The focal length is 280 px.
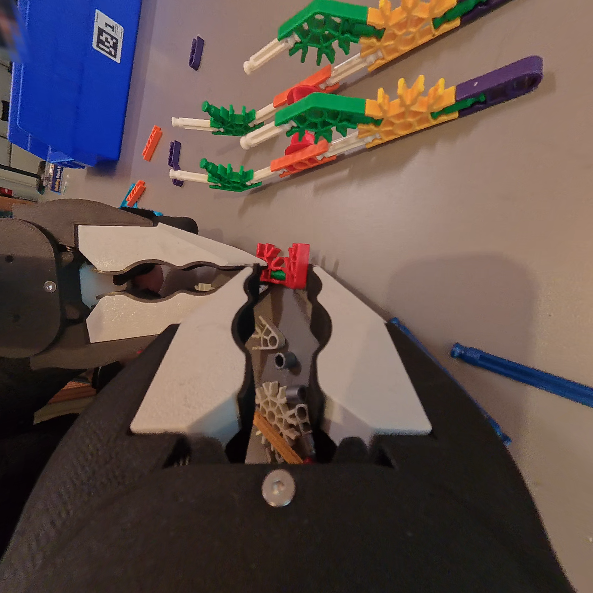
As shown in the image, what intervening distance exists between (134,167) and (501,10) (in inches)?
14.44

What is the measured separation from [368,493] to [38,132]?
0.45m

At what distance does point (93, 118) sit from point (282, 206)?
34.2 cm

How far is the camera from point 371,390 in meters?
0.07

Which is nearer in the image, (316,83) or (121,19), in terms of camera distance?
(316,83)

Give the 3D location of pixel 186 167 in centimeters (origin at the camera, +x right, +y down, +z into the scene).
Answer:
(-10.3, -11.9, 25.4)

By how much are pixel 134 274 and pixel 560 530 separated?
8.38 inches

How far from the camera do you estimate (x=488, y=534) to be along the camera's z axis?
0.152 ft

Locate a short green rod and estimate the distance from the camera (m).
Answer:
[276,274], 0.165 m

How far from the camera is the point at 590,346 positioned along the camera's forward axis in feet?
0.29

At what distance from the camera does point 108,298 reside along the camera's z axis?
0.483ft

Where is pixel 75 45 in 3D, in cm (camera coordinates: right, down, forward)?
(-25.4, -28.7, 30.7)

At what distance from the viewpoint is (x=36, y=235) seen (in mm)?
136

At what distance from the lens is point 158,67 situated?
30.5 cm

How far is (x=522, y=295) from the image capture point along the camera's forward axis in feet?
0.33

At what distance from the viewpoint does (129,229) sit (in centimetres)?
14.7

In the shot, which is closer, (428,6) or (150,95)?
(428,6)

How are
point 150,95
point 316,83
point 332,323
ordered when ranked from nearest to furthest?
point 332,323, point 316,83, point 150,95
